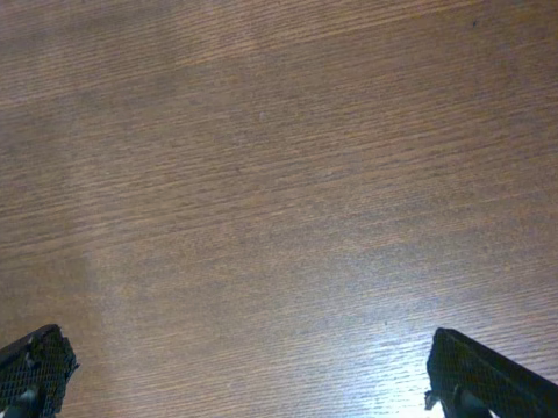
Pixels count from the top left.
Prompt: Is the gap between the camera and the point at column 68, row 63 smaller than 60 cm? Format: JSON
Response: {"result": true}

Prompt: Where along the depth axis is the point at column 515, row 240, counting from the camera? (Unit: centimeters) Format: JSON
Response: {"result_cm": 26.0}

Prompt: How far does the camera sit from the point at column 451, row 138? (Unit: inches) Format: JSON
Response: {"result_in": 10.1}

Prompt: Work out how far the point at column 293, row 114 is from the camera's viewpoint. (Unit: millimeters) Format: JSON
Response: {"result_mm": 249}

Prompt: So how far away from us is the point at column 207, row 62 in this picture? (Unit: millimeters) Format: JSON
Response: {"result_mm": 245}

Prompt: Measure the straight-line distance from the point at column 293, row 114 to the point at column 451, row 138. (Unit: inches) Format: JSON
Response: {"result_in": 4.1}

